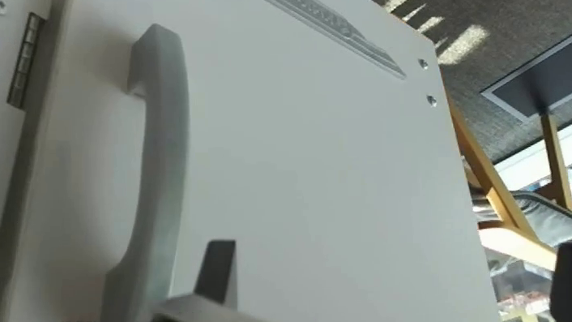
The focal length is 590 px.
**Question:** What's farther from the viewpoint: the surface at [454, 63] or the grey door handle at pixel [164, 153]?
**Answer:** surface at [454, 63]

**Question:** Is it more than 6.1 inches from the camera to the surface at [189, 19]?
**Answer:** Yes

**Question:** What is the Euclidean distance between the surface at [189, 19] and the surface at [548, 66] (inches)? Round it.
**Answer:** 57

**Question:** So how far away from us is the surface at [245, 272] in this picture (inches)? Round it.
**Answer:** 9

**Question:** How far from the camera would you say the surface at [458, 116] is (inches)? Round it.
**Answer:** 55

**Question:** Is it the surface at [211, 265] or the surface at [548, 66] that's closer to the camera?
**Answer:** surface at [211, 265]

